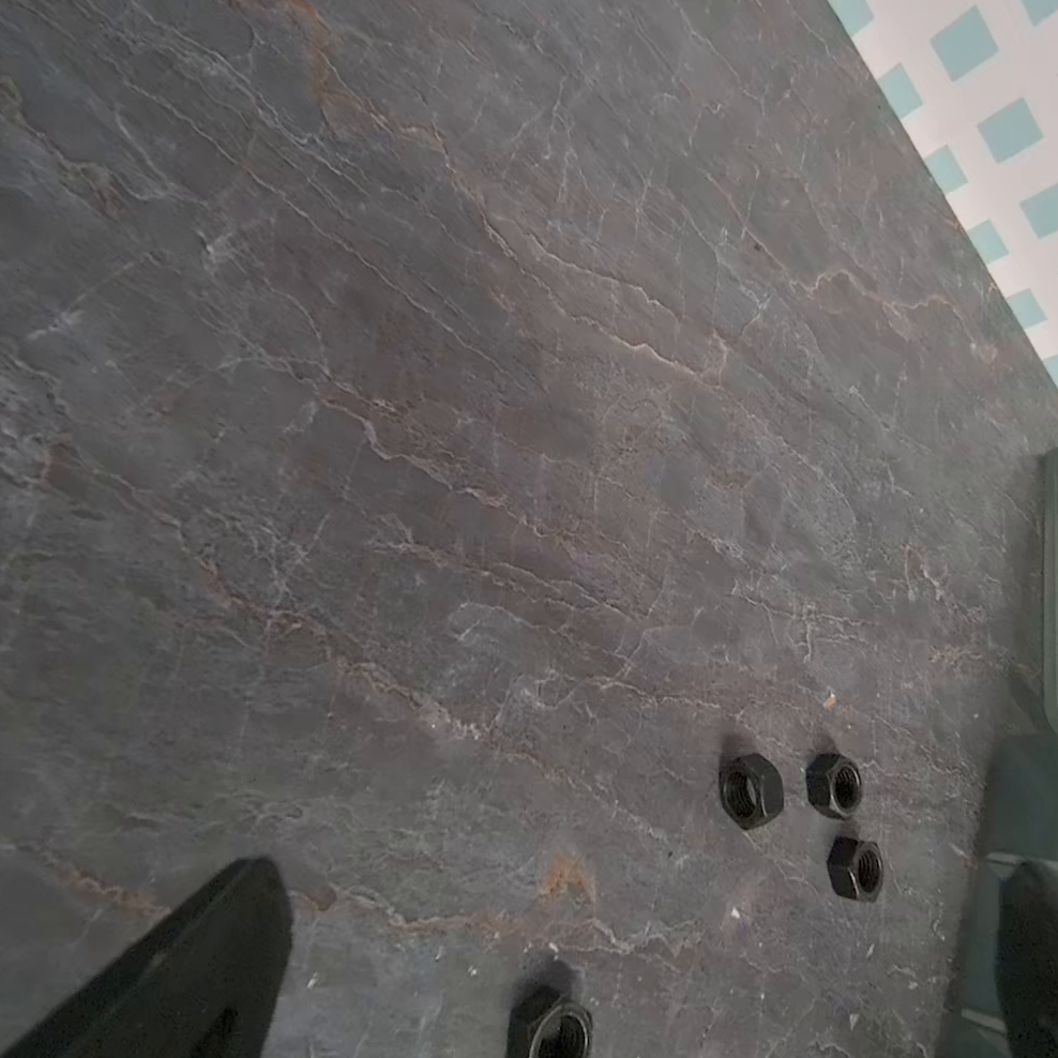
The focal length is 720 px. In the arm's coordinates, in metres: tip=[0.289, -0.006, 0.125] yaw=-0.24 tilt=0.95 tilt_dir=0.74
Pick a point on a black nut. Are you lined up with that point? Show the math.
Black nut: at (550, 1023)
Going straight down, the gripper lands at: (340, 816)
Gap right in the image: about 0.062 m
Gap up in the image: about -0.054 m
Image right, in the arm's axes = (cos(yaw), sin(yaw)) = (cos(-0.24), sin(-0.24)) = (0.971, -0.238)
Image up, in the arm's axes = (-sin(yaw), cos(yaw)) = (0.238, 0.971)
Move = gap right * image right + gap up * image up = 0.062 * (0.971, -0.238) + (-0.054) * (0.238, 0.971) = (0.047, -0.067) m
New position = tip + move = (0.289, -0.006) + (0.047, -0.067) = (0.336, -0.073) m
Length of the move = sqrt(0.047^2 + (-0.067)^2) = 0.082 m
Lined up (within 0.02 m)? 0.082 >= 0.02, so no
